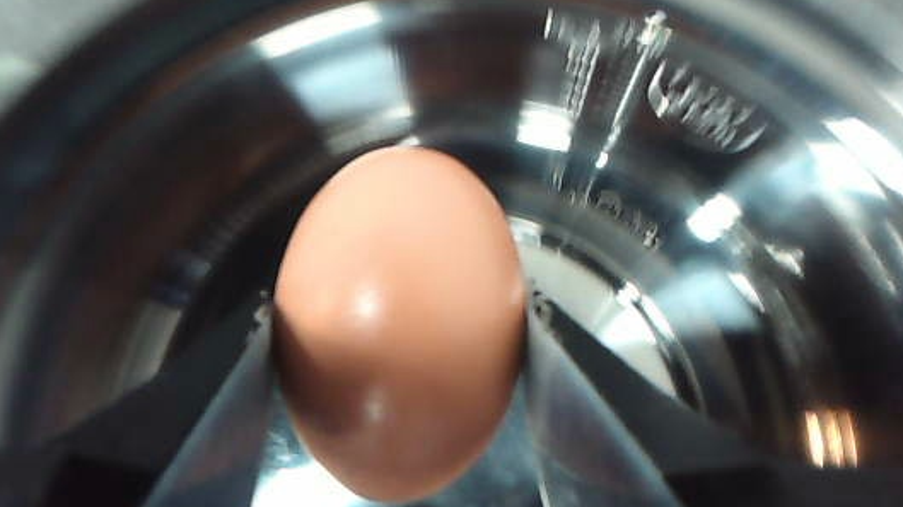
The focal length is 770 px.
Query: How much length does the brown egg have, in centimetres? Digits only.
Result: 5.6
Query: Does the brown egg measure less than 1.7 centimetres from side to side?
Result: No
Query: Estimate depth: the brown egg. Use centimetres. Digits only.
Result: 11.1
